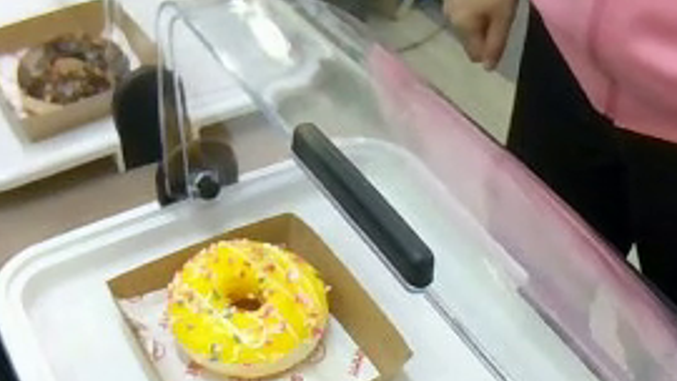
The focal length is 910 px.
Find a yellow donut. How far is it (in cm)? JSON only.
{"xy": [246, 302], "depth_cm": 53.4}
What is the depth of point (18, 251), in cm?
58.8
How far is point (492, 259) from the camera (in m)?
0.397
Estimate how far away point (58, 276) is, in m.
0.554
